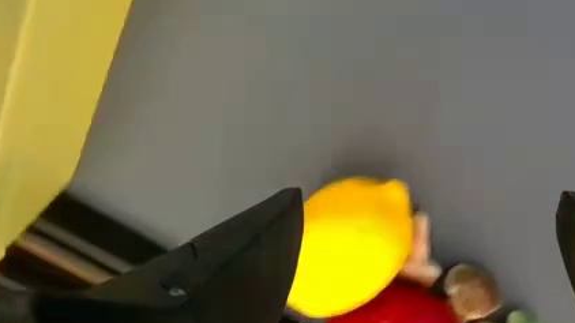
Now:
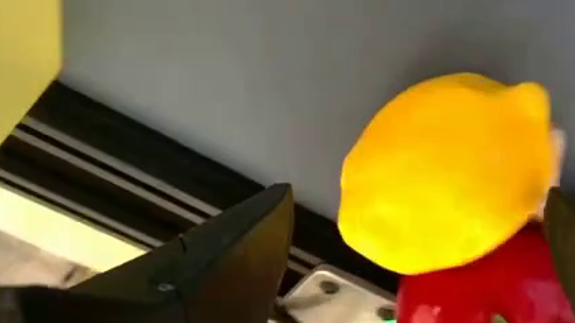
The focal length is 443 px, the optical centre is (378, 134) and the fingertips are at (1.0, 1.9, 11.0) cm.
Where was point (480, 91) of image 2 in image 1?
[366, 187]
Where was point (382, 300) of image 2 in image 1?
out of view
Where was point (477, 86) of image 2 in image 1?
[364, 184]
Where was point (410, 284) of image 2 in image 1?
out of view
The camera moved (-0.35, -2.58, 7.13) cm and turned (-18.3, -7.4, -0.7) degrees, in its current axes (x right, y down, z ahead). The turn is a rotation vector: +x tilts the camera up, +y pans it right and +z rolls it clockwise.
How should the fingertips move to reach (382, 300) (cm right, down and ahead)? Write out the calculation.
Match in image 1: out of view, so can't triangulate
Estimated depth: about 20.1 cm
Right of the camera = (x - centre x) * depth / focal length = (382 - 378) * 20.1 / 443 = 0.2 cm
Down from the camera = (y - centre y) * depth / focal length = (300 - 134) * 20.1 / 443 = 7.5 cm
Offset = (right, down, depth) - fingertips = (0.2, 7.5, 20.1) - (1.0, 1.9, 11.0) = (-0.8, 5.6, 9.1) cm
Is that point where the fingertips would close? no
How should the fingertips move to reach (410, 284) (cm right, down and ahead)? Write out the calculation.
Match in image 1: out of view, so can't triangulate
Estimated depth: about 14.8 cm
Right of the camera = (x - centre x) * depth / focal length = (410 - 378) * 14.8 / 443 = 1.1 cm
Down from the camera = (y - centre y) * depth / focal length = (284 - 134) * 14.8 / 443 = 5.0 cm
Offset = (right, down, depth) - fingertips = (1.1, 5.0, 14.8) - (1.0, 1.9, 11.0) = (0.1, 3.1, 3.8) cm
Is that point where the fingertips would close? no
